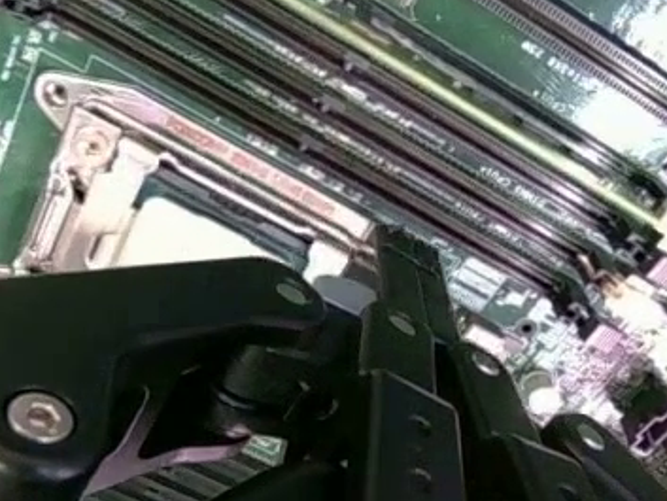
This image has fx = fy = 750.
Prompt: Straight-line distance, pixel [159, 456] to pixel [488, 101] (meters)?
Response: 0.11 metres

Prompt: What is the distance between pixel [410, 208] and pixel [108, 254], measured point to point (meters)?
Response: 0.07 metres

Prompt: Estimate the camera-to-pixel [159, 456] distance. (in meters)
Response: 0.10 metres

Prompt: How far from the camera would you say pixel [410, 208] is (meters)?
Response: 0.18 metres

